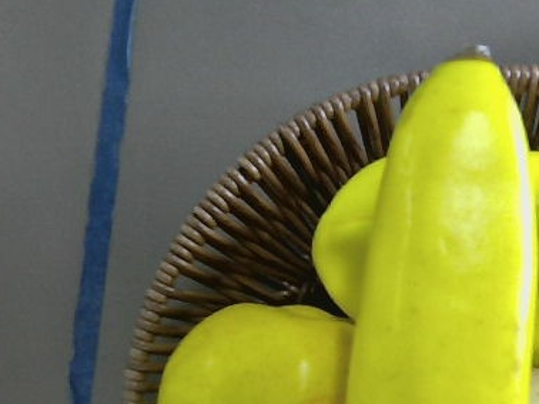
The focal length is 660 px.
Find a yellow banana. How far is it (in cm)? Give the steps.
Position in the image: (441, 347)
Opposite edges: (355, 332), (530, 346)
Size in pixels = √((530 - 355)² + (346 - 332)²) = 176 px
Physical size ≈ 3.9 cm
Depth = focal length × physical size / size in pixels = 660 × 3.9 / 176 = 14.6 cm
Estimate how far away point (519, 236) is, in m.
0.146
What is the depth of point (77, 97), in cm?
25.3
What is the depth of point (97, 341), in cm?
25.2
